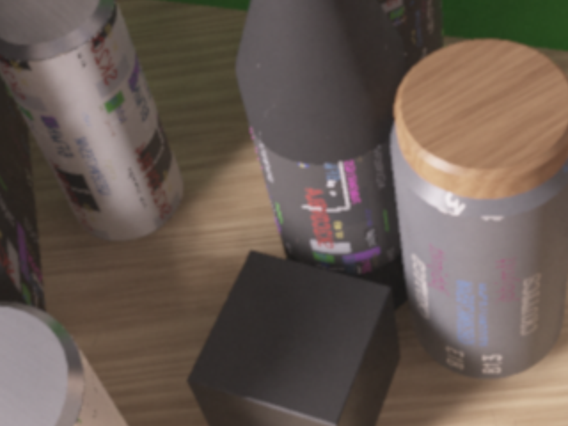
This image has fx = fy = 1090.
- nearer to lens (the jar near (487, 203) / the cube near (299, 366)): jar
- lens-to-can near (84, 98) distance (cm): 43.4
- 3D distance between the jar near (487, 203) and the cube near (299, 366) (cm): 9.9
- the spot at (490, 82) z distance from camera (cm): 35.7
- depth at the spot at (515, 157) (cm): 33.8
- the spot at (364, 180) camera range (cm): 39.4
